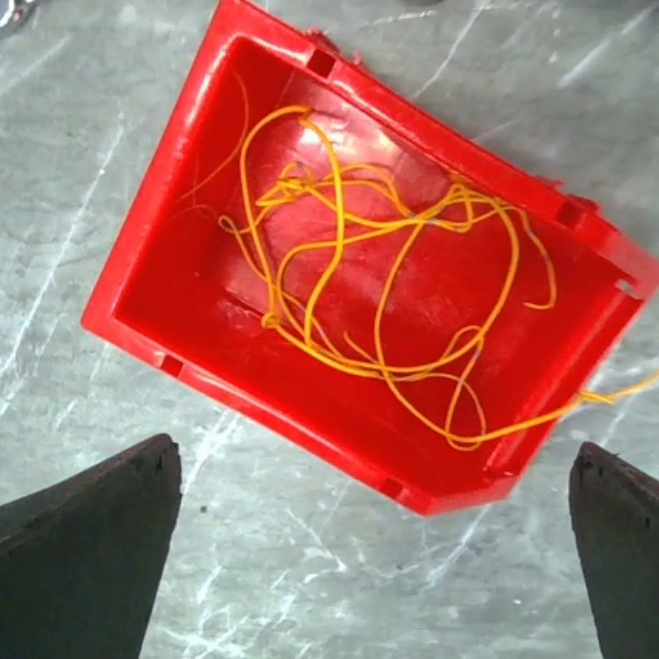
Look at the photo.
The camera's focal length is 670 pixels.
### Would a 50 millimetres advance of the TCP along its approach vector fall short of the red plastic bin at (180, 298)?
yes

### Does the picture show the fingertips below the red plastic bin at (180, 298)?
yes

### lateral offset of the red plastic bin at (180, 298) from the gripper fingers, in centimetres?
left 8.3 centimetres

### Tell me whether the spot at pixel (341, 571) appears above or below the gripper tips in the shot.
below

